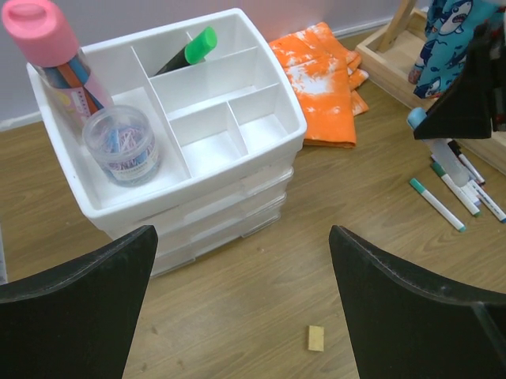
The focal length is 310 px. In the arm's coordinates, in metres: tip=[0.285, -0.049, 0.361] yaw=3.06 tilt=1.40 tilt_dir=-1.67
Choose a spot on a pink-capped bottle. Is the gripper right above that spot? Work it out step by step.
Pink-capped bottle: pixel (35, 24)
Where the gripper would land: (236, 324)
Offset right in the image ≈ -0.156 m
Offset up in the image ≈ 0.166 m
Image right, in the arm's axes = (cos(yaw), sin(yaw)) = (cos(3.06), sin(3.06)) = (-0.997, 0.082)
Image up, in the arm's axes = (-sin(yaw), cos(yaw)) = (-0.082, -0.997)
Move = offset right * image right + offset up * image up = -0.156 * (-0.997, 0.082) + 0.166 * (-0.082, -0.997) = (0.142, -0.178) m
Goal = tip + move = (0.285, -0.049) + (0.142, -0.178) = (0.427, -0.227) m
Length of the move = sqrt(0.142^2 + (-0.178)^2) = 0.228 m
Lined up (within 0.02 m)? 0.228 >= 0.02, so no
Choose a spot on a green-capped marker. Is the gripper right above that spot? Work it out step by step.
Green-capped marker: pixel (202, 45)
Where the gripper would land: (236, 324)
Offset right in the image ≈ -0.041 m
Offset up in the image ≈ 0.216 m
Image right, in the arm's axes = (cos(yaw), sin(yaw)) = (cos(3.06), sin(3.06)) = (-0.997, 0.082)
Image up, in the arm's axes = (-sin(yaw), cos(yaw)) = (-0.082, -0.997)
Move = offset right * image right + offset up * image up = -0.041 * (-0.997, 0.082) + 0.216 * (-0.082, -0.997) = (0.023, -0.219) m
Goal = tip + move = (0.285, -0.049) + (0.023, -0.219) = (0.308, -0.268) m
Length of the move = sqrt(0.023^2 + (-0.219)^2) = 0.220 m
Lined up (within 0.02 m)? 0.220 >= 0.02, so no
